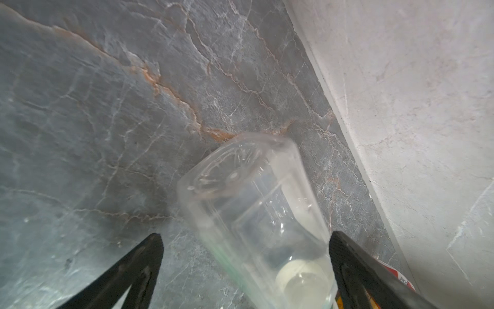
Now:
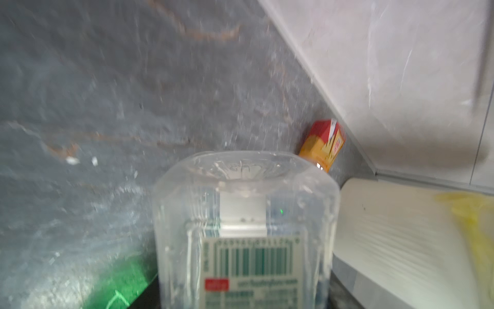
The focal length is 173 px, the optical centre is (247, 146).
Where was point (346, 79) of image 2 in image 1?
[423, 206]
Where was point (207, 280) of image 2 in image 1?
moved
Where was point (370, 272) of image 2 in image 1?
out of view
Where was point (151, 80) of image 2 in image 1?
[110, 214]
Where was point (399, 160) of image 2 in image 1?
out of view
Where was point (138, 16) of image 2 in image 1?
[123, 105]
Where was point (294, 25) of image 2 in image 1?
[363, 126]
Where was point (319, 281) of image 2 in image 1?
moved
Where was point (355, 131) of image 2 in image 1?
[412, 260]
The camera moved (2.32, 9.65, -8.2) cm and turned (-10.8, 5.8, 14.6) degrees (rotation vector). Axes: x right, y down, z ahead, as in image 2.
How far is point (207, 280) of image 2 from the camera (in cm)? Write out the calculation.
Same point in image 1: it moved, so can't triangulate
Depth by eye ≈ 5.4 cm
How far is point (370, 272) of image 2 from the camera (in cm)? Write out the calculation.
Same point in image 1: out of view, so can't triangulate
Depth by eye ≈ 39.1 cm
